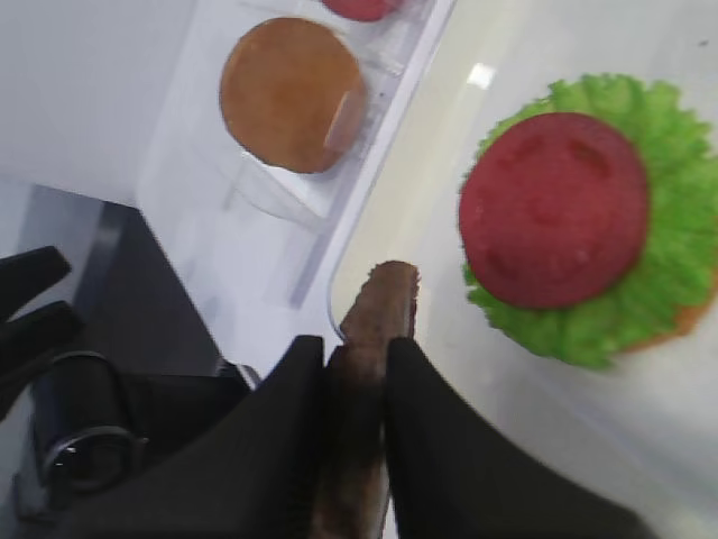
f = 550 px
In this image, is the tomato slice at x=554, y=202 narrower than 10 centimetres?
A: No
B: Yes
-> B
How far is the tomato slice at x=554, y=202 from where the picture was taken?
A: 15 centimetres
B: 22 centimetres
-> B
